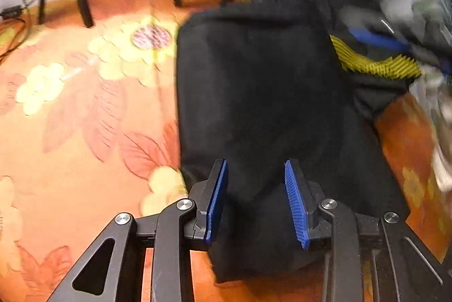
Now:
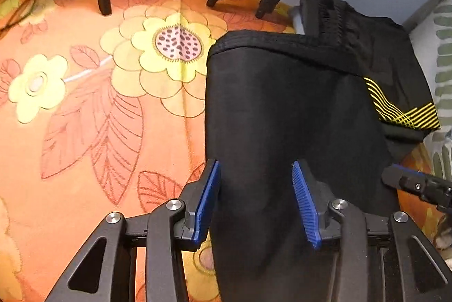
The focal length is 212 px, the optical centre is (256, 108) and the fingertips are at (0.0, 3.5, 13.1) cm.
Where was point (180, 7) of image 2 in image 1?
[151, 11]
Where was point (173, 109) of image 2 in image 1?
[148, 85]
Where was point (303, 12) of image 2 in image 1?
out of view
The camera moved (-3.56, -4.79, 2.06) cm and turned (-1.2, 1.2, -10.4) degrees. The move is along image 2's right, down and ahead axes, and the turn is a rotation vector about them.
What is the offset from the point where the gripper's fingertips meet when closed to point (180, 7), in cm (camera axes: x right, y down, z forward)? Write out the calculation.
In image 1: (151, 11)
Lens distortion: too large to triangulate
Depth by eye ~ 24.0 cm
Right of the camera ~ -9.8 cm
Down from the camera ~ -13.0 cm
From the fingertips = (right, down, depth) - fingertips = (-9.8, -13.0, 24.0) - (0.0, 3.5, 13.1) = (-9.8, -16.5, 10.9) cm
Between the fingers? no
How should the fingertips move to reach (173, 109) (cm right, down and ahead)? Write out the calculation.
In image 1: (148, 85)
Lens distortion: too large to triangulate
Depth by eye ~ 16.8 cm
Right of the camera ~ -7.0 cm
Down from the camera ~ 0.2 cm
From the fingertips = (right, down, depth) - fingertips = (-7.0, 0.2, 16.8) - (0.0, 3.5, 13.1) = (-7.0, -3.3, 3.7) cm
Between the fingers? no
